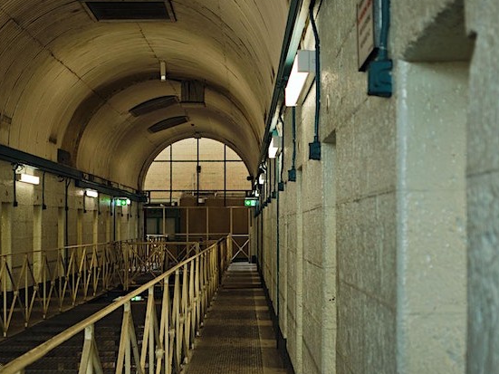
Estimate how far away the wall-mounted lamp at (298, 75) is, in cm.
414.8
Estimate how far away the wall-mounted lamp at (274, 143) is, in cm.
845.7
